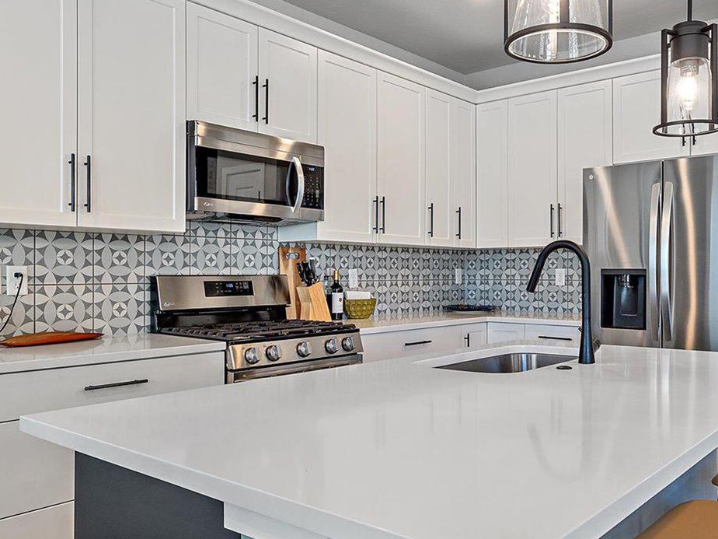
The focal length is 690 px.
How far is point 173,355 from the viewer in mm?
2660

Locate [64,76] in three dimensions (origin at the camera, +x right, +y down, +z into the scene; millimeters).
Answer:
(-1062, -701, 2764)

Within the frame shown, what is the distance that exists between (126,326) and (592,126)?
2.81m

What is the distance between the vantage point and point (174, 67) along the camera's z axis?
3.10 m

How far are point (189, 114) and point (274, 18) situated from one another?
70cm

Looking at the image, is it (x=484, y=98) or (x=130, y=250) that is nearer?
(x=130, y=250)

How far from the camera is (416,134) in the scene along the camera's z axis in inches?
168

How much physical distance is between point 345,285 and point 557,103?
1.73m

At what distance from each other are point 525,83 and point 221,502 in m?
3.86

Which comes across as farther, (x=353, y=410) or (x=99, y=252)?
(x=99, y=252)

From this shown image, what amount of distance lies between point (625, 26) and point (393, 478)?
385cm

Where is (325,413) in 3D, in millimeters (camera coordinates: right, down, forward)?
(-61, 274, 1323)

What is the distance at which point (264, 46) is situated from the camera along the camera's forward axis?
344 centimetres

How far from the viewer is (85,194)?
280cm

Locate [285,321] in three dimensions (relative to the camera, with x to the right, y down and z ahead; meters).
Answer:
(-0.36, 0.27, 3.56)

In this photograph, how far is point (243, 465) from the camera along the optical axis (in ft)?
3.16

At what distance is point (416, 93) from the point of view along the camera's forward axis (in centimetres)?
429

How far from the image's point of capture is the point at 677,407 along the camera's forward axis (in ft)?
4.29

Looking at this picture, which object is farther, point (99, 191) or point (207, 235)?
point (207, 235)

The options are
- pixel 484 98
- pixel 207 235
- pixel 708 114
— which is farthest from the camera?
pixel 484 98

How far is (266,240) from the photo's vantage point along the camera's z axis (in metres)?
3.80

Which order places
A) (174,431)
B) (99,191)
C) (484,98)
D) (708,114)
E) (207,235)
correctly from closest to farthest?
1. (174,431)
2. (708,114)
3. (99,191)
4. (207,235)
5. (484,98)

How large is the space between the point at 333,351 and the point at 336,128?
4.15 ft
